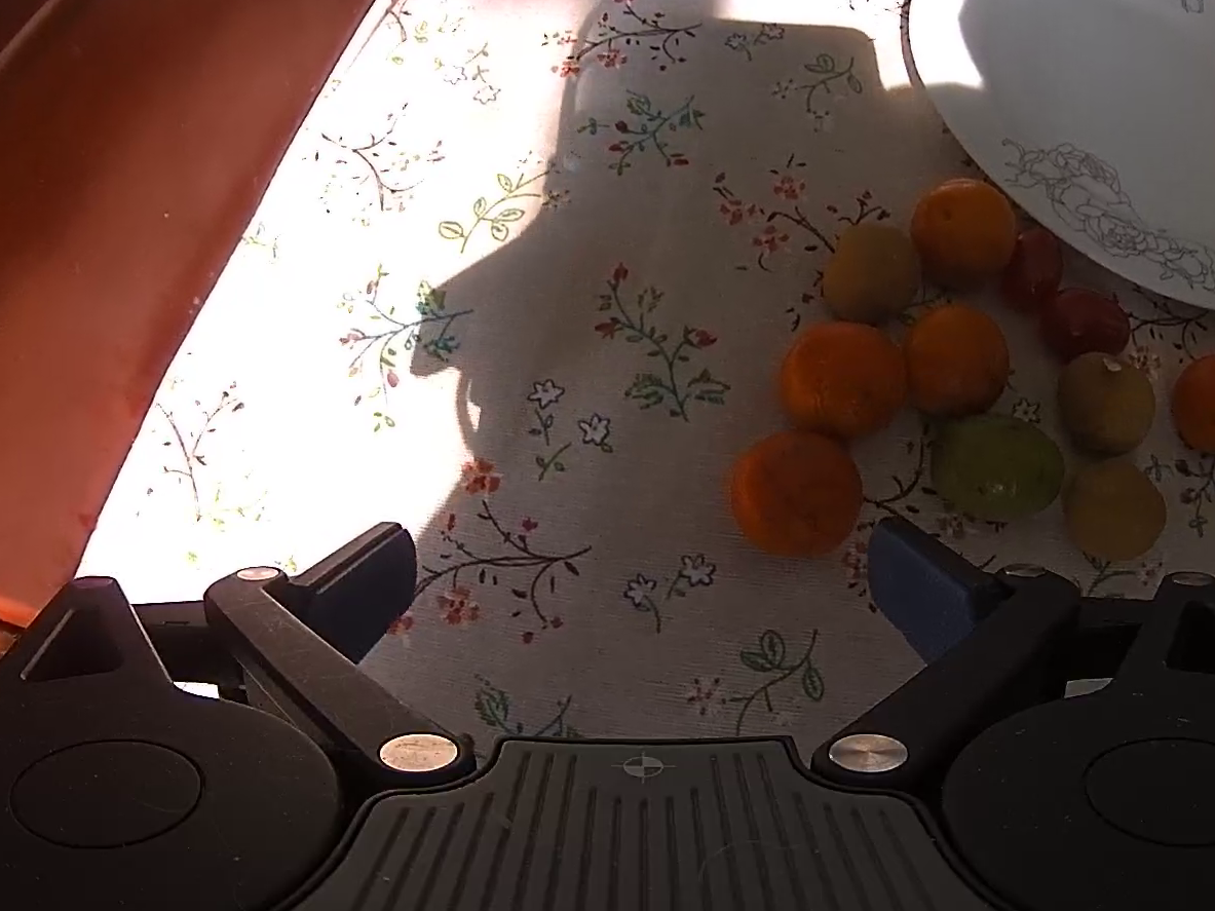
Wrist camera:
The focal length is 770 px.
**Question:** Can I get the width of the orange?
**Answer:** around 1.3 inches

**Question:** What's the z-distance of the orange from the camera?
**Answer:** around 6.9 inches

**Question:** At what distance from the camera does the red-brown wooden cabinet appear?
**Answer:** around 6.8 inches

